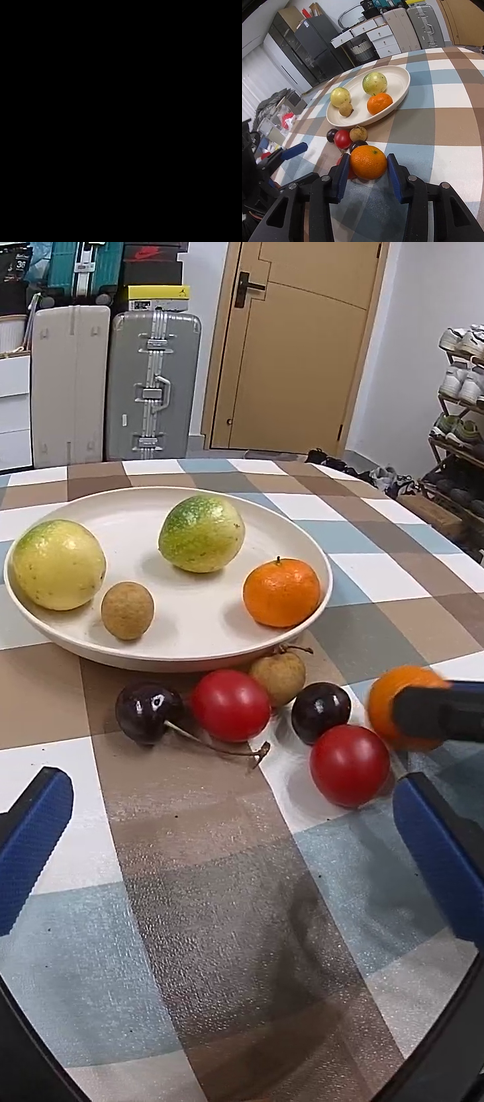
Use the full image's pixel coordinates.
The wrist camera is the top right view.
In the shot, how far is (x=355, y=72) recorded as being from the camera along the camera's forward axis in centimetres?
44.2

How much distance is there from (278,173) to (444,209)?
40.9 centimetres

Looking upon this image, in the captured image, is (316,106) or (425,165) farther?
(316,106)

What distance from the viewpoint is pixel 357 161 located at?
0.363 feet

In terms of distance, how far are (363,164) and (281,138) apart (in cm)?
73.4

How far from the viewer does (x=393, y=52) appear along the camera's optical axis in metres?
1.397

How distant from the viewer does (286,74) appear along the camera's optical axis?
8.580 ft

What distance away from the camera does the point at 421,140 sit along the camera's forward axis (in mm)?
129

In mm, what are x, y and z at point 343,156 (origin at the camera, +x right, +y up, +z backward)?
(-21, -36, -113)

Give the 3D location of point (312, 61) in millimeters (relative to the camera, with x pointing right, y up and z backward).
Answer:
(-1118, 1318, -2108)

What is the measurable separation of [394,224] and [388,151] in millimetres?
94

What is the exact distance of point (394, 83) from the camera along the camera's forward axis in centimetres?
23.3

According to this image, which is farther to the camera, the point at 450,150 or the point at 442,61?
the point at 442,61

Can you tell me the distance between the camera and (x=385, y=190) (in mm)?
111

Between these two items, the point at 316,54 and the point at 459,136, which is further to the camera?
the point at 316,54

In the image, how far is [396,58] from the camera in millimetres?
348

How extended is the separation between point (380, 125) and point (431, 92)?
0.359 feet
